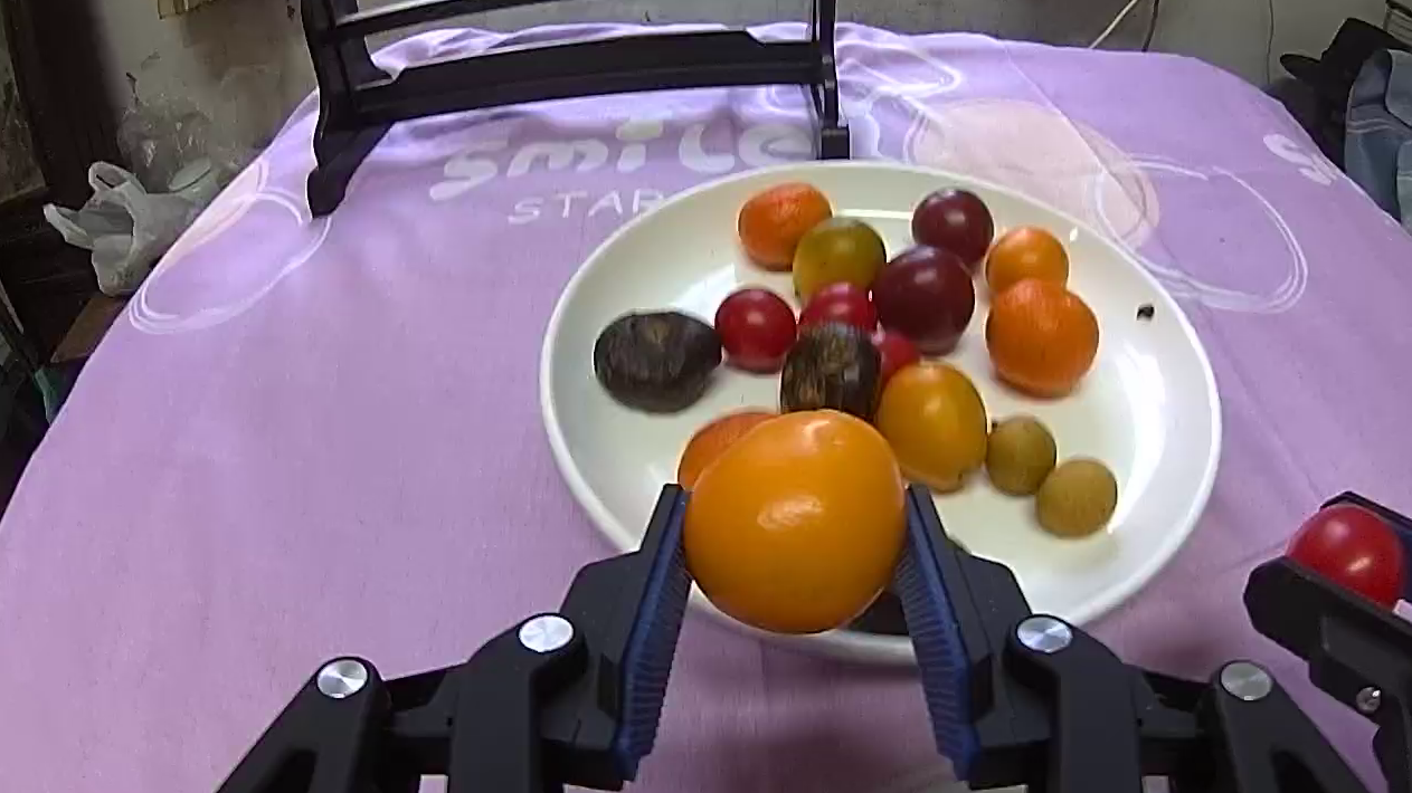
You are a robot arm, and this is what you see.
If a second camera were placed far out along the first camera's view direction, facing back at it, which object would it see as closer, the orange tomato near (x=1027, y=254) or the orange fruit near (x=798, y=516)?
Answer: the orange tomato
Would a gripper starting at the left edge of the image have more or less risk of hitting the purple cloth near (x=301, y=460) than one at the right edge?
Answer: more
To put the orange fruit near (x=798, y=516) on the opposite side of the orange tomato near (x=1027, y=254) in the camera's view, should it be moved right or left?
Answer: right
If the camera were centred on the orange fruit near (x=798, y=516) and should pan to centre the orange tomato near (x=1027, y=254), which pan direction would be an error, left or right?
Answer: left
